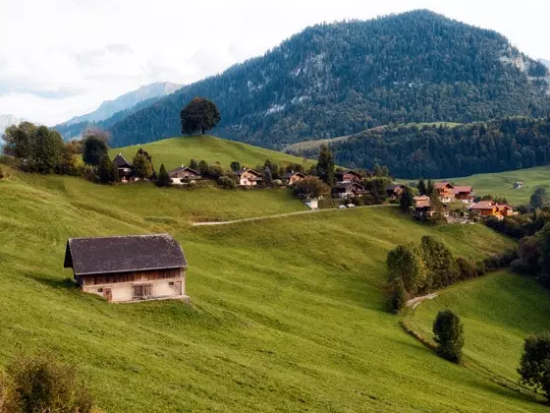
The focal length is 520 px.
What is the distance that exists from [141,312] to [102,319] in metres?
6.17

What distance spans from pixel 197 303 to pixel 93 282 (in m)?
10.6

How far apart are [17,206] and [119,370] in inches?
1981

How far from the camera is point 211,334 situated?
4786 centimetres

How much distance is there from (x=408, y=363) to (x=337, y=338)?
778 cm

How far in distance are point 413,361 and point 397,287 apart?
75.4 ft

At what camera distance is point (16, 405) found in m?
19.2

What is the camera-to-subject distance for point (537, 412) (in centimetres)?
5078

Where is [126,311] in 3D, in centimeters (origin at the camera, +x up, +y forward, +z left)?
(-990, 4952, 1408)

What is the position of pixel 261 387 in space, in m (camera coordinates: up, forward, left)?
(-12.65, 36.59, 0.93)

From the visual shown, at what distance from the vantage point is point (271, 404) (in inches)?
1338

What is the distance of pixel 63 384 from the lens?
19.8 meters

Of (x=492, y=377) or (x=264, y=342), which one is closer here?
(x=264, y=342)

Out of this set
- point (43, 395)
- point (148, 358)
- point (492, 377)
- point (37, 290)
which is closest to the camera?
point (43, 395)

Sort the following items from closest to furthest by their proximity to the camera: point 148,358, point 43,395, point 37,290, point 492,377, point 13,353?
point 43,395 < point 13,353 < point 148,358 < point 37,290 < point 492,377

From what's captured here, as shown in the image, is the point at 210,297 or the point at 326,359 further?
the point at 210,297

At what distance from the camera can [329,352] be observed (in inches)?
2022

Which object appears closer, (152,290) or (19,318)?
(19,318)

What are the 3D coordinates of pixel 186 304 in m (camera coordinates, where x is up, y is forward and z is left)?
(-9.92, 53.15, 9.02)

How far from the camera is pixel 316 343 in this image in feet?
177

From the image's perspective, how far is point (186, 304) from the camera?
174 ft

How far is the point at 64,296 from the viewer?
47.9 metres

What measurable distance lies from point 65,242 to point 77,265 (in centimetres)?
1873
